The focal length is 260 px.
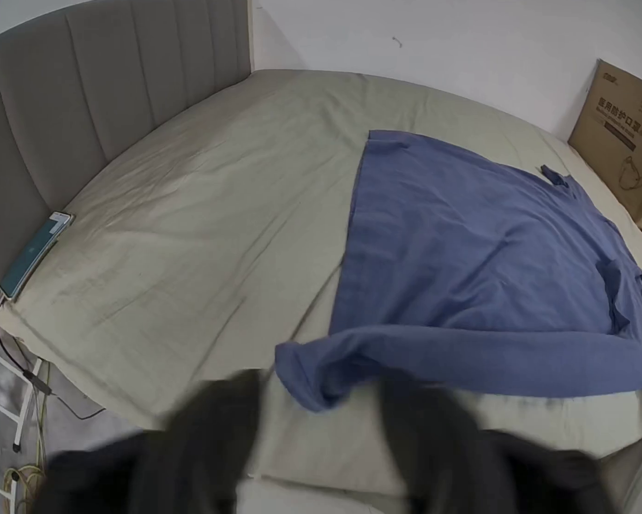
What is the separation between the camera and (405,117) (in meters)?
0.539

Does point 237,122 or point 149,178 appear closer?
point 149,178

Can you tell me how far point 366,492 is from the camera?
0.404 ft

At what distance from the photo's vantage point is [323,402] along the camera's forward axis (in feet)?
0.503

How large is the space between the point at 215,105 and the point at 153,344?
2.023ft

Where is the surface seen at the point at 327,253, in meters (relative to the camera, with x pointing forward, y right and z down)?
(0.253, 0.006, -0.003)

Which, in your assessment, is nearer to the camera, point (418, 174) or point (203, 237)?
point (203, 237)

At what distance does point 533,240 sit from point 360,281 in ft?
0.912

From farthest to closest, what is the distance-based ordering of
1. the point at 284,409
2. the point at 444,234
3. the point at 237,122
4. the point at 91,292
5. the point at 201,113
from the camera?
1. the point at 201,113
2. the point at 237,122
3. the point at 444,234
4. the point at 91,292
5. the point at 284,409

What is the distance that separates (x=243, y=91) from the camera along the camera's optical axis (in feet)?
2.159

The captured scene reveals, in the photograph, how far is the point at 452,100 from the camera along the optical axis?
0.746 metres

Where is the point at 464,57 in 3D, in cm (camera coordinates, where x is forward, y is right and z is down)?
(73.9, 56.3, -78.9)

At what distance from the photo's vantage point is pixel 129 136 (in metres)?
0.423

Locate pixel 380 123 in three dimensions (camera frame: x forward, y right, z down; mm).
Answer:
(494, 123, -278)

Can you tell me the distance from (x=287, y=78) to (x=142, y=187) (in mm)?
689

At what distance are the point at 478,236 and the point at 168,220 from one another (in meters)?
0.373

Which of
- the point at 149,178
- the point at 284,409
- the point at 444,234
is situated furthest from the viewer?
the point at 149,178

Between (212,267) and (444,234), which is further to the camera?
(444,234)

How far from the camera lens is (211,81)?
0.647 metres

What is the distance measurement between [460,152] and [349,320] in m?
0.400

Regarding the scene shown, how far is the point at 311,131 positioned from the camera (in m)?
0.445

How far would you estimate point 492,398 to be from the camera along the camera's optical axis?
0.535 ft

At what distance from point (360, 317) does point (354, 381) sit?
5.8 centimetres
